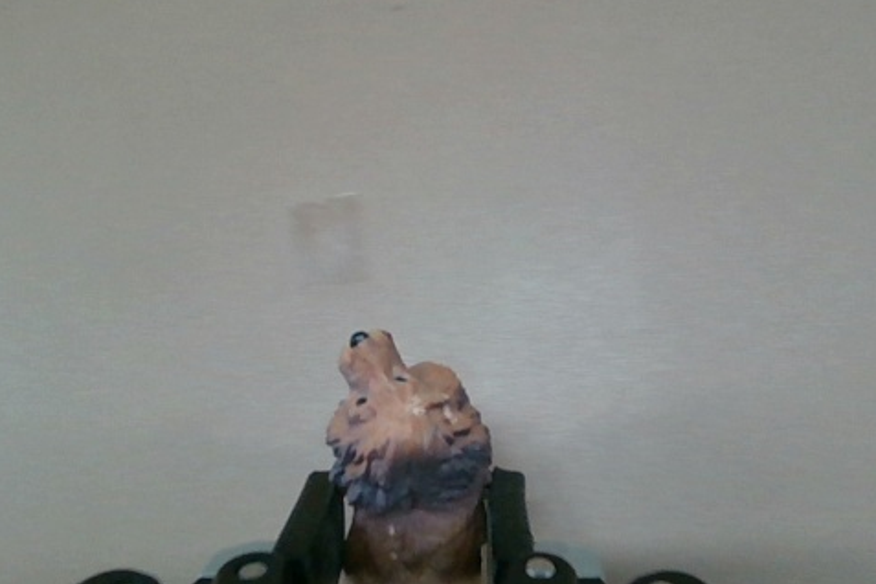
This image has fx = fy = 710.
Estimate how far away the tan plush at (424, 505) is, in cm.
13.5
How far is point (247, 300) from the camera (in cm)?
22.1
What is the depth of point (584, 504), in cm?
19.7
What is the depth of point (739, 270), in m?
0.213
